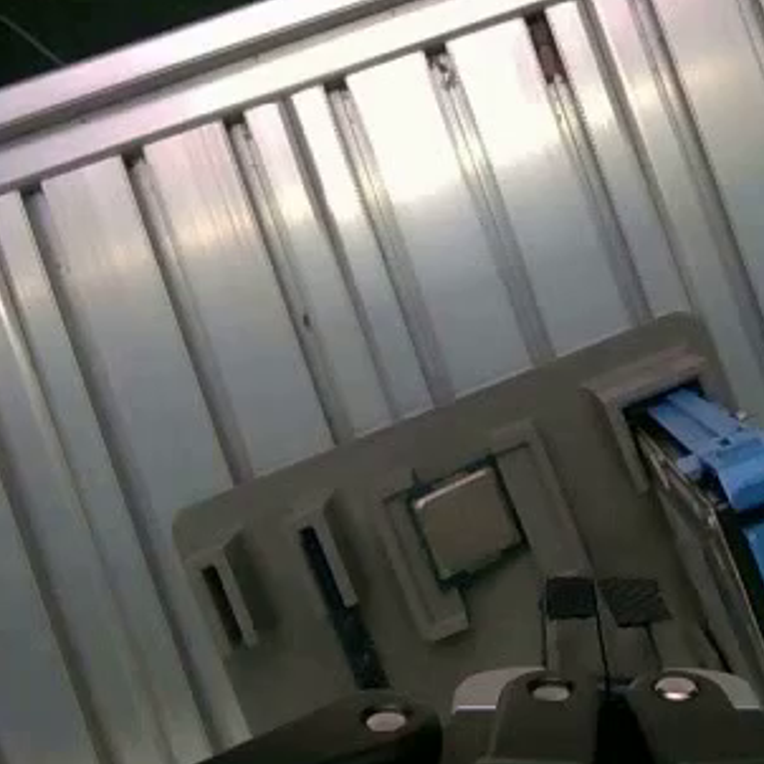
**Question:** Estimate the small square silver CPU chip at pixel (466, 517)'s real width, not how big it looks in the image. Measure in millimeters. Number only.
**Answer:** 31

